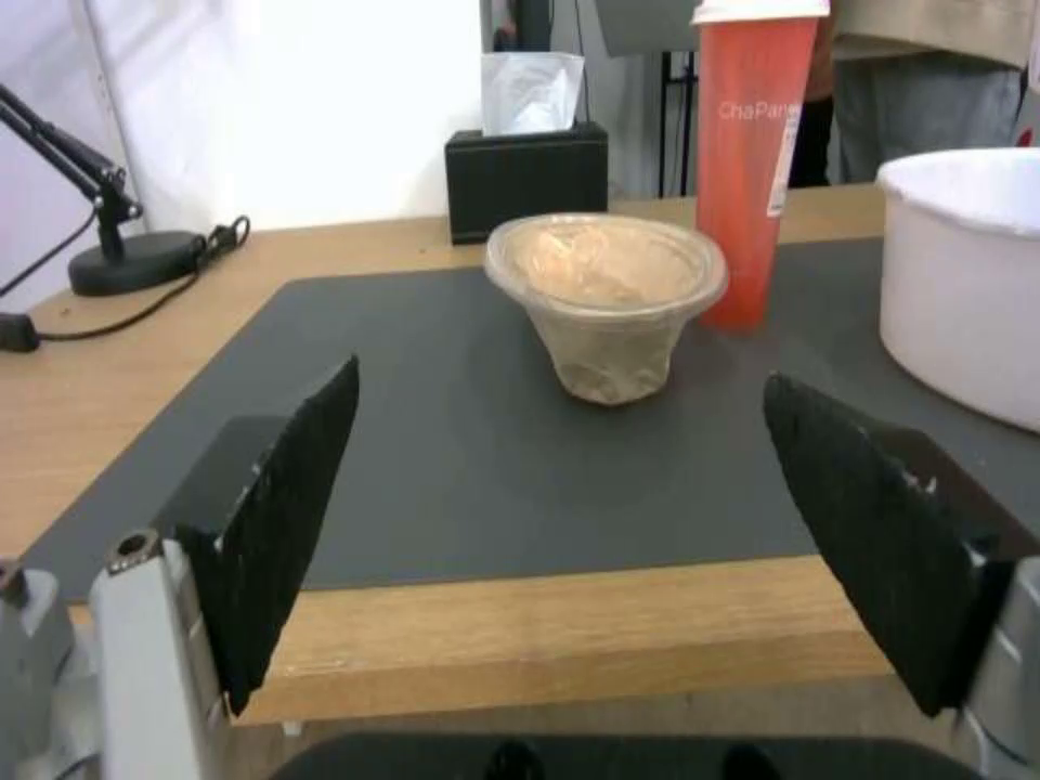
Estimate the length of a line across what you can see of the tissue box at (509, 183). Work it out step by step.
True size ≈ 19.2 cm
Edge pixels: (448, 188), (607, 177)
Size in pixels = √((607 − 448)² + (188 − 177)²) = 159 px
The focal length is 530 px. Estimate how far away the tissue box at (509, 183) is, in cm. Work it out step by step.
Depth = focal length × true size ÷ size in pixels = 530 × 19.2 ÷ 159 = 64.0 cm
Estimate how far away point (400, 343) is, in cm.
44.3
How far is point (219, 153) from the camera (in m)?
0.772
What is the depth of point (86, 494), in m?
0.310
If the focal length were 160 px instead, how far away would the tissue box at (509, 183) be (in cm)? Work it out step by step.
Depth = focal length × true size ÷ size in pixels = 160 × 19.2 ÷ 159 = 19.3 cm
